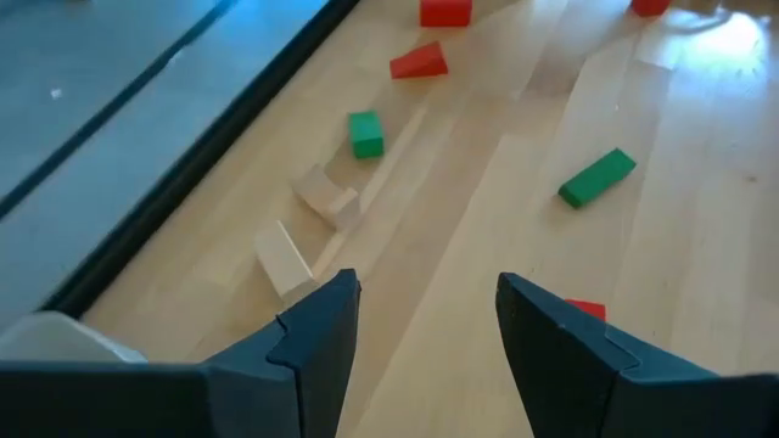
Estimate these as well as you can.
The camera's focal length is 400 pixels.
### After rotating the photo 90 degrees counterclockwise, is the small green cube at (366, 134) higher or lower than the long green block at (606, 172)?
Lower.

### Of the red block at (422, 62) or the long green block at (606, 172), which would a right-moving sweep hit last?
The long green block.

